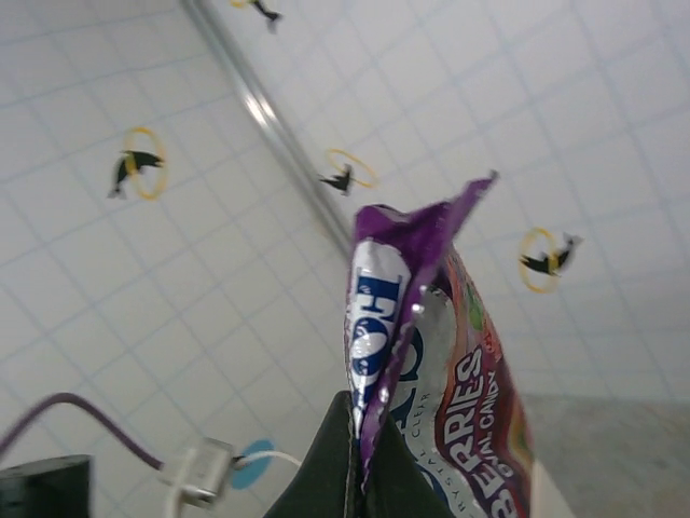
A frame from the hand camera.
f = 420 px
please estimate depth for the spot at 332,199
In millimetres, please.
799
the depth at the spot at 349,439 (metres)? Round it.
0.07
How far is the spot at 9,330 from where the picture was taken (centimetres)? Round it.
51
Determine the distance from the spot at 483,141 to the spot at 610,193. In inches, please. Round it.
6
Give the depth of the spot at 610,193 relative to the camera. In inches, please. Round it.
19
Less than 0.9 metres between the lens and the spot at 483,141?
Yes.
